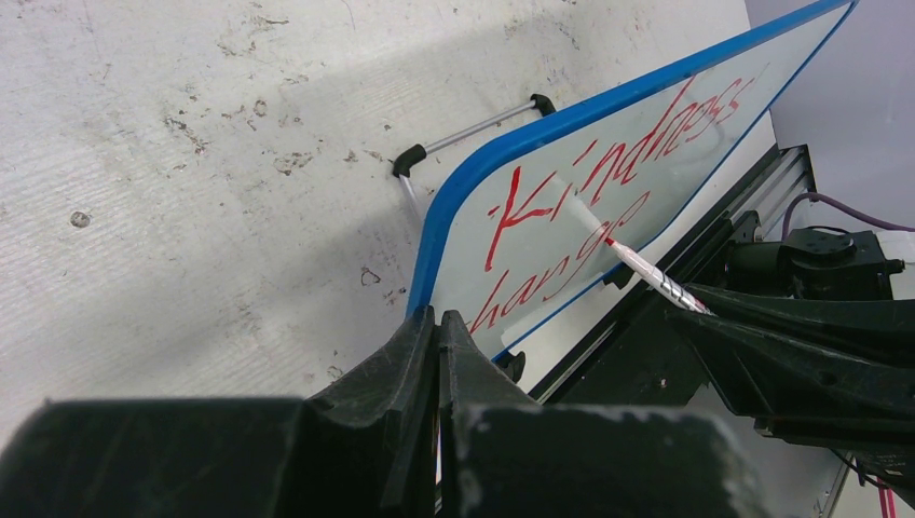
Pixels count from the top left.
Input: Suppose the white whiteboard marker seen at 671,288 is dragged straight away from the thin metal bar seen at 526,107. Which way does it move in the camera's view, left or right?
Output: Right
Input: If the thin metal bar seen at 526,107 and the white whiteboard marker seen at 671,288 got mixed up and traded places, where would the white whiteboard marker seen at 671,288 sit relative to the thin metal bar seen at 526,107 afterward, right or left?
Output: Left
